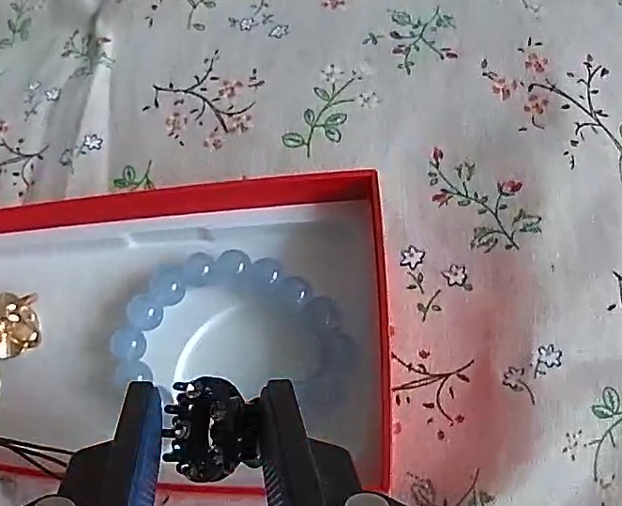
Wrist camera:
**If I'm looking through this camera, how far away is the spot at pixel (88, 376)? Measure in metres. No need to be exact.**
0.18 m

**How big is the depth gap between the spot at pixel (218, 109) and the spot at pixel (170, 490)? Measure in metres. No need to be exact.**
0.07 m

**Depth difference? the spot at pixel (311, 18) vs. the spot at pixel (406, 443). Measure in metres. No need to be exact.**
0.08 m

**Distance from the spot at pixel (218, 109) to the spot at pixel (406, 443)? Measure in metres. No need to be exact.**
0.16 m

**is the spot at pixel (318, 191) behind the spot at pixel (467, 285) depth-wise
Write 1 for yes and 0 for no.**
0

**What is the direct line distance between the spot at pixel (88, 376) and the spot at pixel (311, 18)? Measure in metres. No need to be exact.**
0.19 m

